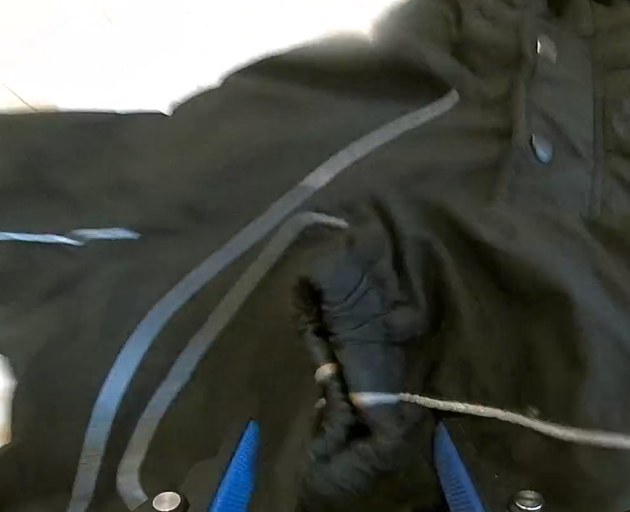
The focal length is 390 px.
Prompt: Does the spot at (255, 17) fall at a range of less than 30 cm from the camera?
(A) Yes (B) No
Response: (B)

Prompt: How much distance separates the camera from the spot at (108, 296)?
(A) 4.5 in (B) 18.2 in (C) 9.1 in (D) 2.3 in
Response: (C)

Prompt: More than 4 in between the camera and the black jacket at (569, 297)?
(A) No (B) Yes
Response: (B)

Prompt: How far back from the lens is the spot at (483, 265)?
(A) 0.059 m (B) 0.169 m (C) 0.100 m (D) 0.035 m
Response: (B)

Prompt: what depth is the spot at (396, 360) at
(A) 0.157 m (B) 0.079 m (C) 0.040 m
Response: (A)

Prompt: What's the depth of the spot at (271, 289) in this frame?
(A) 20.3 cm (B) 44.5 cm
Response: (A)

